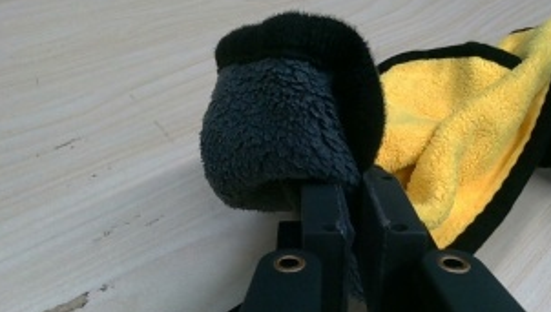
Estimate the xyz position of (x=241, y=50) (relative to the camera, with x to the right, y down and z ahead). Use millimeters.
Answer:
(-9, -29, 110)

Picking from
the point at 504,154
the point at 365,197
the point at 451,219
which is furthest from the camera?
the point at 504,154

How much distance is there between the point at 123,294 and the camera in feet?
0.531

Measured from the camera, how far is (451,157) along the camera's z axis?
17.4 cm

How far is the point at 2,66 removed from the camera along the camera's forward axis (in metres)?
0.242

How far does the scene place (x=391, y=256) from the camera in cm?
7.5

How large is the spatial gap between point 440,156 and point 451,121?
22 mm

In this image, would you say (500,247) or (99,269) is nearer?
(99,269)

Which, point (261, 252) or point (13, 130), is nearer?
point (261, 252)

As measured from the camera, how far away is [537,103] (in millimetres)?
197

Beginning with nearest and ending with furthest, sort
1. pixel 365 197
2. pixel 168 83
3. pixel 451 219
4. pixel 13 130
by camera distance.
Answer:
pixel 365 197, pixel 451 219, pixel 13 130, pixel 168 83

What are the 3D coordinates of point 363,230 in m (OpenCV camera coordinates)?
(0.021, 0.018, 0.092)

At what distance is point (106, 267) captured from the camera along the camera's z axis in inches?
6.65

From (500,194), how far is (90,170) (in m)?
0.197

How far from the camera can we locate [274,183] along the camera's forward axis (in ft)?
0.376

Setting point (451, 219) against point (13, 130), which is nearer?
point (451, 219)

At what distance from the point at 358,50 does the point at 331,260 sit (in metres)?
0.052

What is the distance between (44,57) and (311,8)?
0.642 ft

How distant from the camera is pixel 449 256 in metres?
0.071

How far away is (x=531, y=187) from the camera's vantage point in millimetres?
223

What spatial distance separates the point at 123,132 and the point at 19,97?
0.062m

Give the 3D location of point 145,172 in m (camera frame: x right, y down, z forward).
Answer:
(-0.064, 0.008, 0.203)

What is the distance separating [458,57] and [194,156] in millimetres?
154
